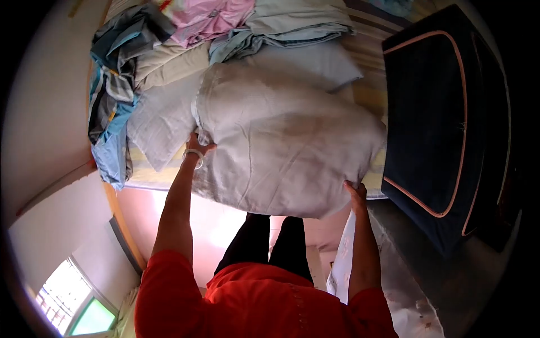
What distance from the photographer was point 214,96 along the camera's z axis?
376mm

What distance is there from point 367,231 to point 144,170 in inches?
34.11

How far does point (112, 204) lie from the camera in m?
1.321

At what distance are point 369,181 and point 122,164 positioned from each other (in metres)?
1.002

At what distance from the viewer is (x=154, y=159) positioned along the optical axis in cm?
54.2

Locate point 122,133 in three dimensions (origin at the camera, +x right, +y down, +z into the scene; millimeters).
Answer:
(-555, -124, 503)

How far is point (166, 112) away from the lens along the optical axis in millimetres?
497

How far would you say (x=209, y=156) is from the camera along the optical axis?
0.546 meters

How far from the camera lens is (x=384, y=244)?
562mm

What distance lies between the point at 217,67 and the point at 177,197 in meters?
0.327

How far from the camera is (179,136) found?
528 millimetres

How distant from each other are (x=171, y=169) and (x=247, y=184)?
328mm

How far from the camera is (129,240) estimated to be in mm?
1352

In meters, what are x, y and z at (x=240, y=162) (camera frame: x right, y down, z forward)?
(-0.072, -0.009, 0.536)

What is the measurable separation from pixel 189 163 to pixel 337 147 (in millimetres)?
420

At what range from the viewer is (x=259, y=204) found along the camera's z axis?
58.5 centimetres

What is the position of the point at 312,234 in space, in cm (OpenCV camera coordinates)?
(36.6, 52.4, 119.8)

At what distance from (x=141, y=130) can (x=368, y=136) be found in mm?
789
